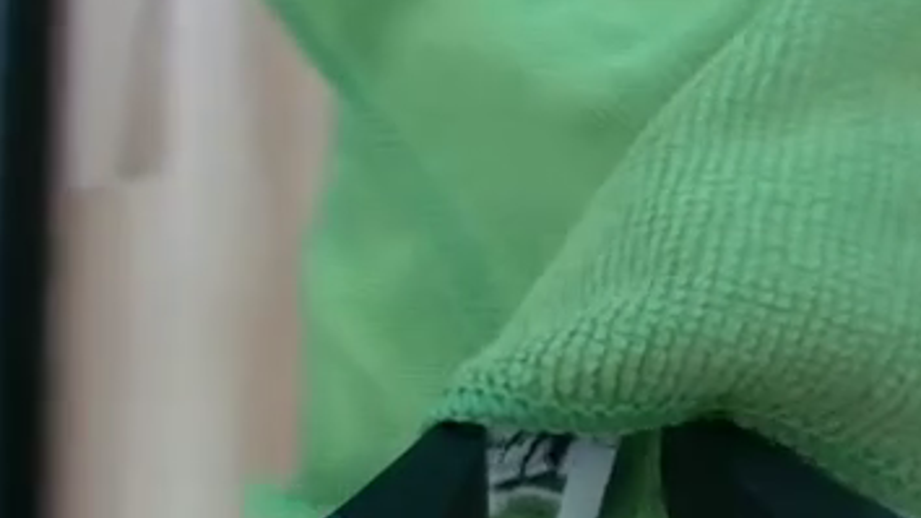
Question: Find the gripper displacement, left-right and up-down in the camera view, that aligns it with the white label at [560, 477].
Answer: 1 mm to the left / 7 mm down

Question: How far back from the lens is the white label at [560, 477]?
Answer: 114 mm

